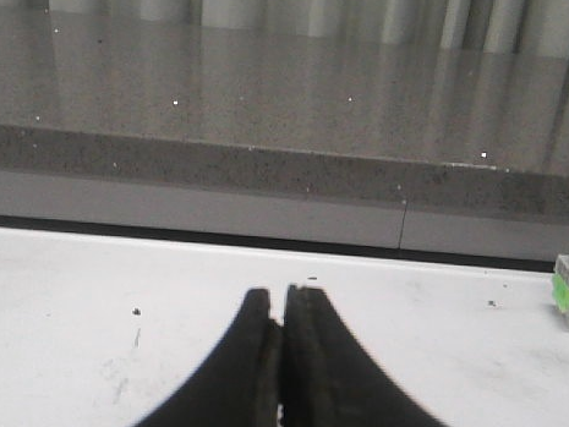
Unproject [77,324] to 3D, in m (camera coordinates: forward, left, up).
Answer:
(0.419, 0.142, -0.077)

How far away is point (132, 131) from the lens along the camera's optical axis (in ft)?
1.677

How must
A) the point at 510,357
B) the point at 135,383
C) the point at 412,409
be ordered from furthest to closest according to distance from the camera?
the point at 510,357, the point at 135,383, the point at 412,409

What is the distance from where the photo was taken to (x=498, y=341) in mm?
442

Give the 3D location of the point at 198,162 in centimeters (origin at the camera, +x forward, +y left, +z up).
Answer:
(50.9, 7.3, 4.4)

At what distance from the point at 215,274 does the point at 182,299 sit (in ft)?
0.148

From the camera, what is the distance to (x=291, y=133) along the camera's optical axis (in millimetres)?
541

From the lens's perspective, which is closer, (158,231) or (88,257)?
(88,257)

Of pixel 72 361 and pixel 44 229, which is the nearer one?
pixel 72 361

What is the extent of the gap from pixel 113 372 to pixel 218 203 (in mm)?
191

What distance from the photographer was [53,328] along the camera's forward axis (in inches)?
16.25

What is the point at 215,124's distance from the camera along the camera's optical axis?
54.9cm

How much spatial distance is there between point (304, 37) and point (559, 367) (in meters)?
0.790

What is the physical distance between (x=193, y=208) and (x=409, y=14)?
2.326 feet

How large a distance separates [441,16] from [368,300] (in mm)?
759

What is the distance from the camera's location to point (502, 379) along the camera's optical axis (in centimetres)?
40.4

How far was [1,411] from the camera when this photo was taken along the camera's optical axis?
34.3 cm

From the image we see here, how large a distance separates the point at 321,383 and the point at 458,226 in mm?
472

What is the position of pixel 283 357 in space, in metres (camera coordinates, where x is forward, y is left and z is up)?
(0.108, 0.000, -0.026)

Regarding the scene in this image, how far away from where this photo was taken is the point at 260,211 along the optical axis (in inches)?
21.01

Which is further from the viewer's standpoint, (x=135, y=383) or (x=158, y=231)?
(x=158, y=231)

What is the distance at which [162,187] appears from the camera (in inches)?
20.62

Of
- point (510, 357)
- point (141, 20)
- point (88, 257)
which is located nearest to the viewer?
point (510, 357)
